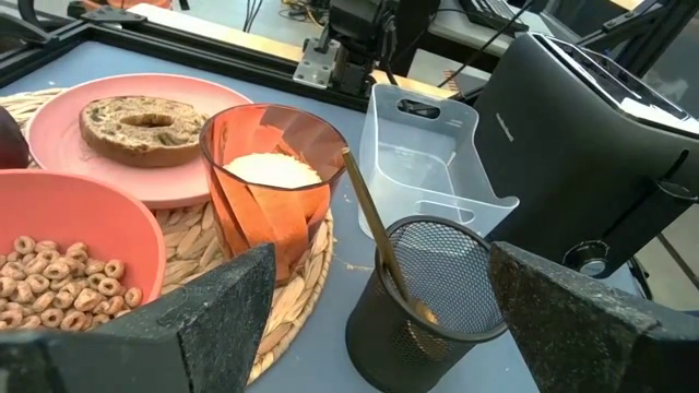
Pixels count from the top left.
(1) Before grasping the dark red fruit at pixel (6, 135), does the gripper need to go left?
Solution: yep
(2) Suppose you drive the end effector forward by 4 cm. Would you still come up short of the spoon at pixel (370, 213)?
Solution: yep
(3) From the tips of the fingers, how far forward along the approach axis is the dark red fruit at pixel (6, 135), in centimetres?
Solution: ~13.6 cm
